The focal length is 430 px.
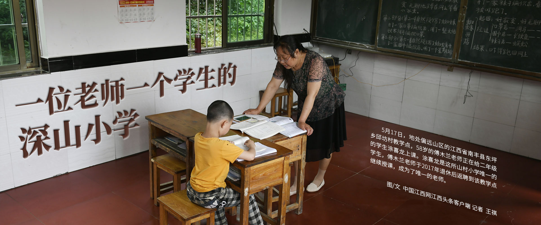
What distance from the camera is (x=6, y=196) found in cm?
348

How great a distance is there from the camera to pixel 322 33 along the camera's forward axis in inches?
237

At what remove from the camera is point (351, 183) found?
13.1 feet

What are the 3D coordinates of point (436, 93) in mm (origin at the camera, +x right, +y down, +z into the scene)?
(2044, -237, 5288)

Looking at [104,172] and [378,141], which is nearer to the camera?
[104,172]

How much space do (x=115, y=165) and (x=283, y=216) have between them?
6.54ft

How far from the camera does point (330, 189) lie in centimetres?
386

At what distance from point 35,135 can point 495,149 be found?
4761mm

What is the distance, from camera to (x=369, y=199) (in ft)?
12.1

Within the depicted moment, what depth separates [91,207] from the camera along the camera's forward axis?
3346mm

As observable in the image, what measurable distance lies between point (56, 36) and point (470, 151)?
172 inches

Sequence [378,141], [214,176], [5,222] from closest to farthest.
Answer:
[214,176] → [5,222] → [378,141]

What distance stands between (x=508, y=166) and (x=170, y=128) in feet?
11.6

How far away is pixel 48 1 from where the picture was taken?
11.4 ft

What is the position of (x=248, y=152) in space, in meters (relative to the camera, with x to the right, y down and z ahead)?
(-0.13, 0.24, 2.51)

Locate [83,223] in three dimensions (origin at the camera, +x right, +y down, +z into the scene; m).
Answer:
(-1.36, 0.81, 3.12)

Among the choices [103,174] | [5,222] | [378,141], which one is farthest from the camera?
[378,141]

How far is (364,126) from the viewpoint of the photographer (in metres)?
5.59

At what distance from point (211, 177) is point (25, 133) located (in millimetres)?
2014

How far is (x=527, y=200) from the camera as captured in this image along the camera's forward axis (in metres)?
3.78

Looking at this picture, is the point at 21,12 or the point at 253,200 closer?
the point at 253,200

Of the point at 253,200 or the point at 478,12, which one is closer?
the point at 253,200

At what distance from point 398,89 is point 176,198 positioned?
12.6 ft
